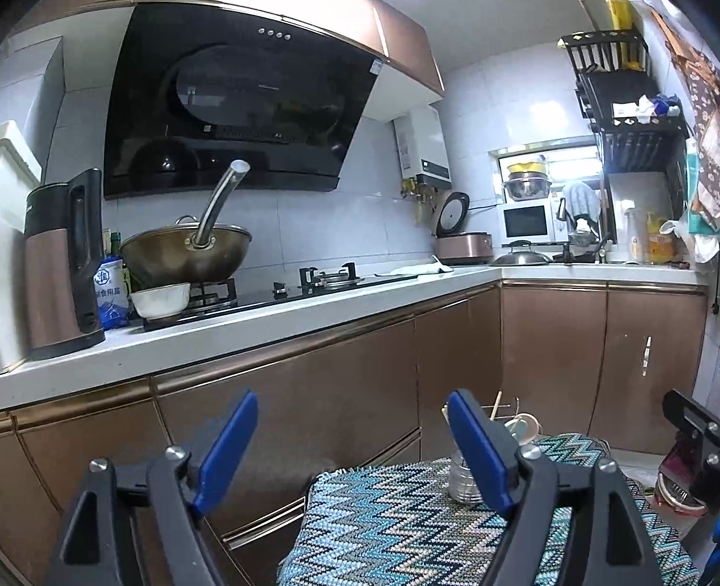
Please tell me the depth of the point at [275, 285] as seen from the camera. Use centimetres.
63.9 cm
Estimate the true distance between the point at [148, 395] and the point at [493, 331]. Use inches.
43.1 in
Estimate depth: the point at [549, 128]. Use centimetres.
124.1 cm
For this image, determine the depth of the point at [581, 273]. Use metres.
0.844 m
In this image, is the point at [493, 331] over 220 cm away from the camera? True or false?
False
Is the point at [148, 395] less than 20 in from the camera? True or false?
True
